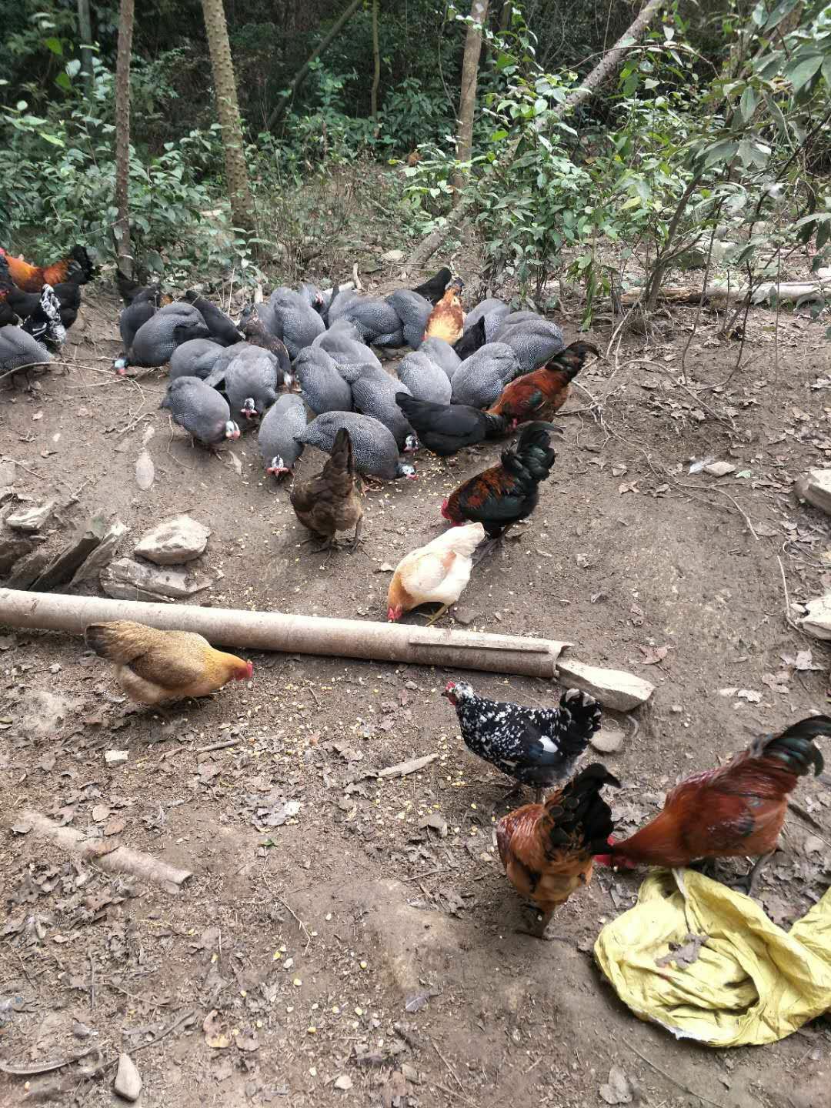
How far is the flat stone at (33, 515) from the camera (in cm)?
501.6
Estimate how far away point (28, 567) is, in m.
4.926
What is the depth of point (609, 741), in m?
3.623
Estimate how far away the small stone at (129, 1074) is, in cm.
235.2
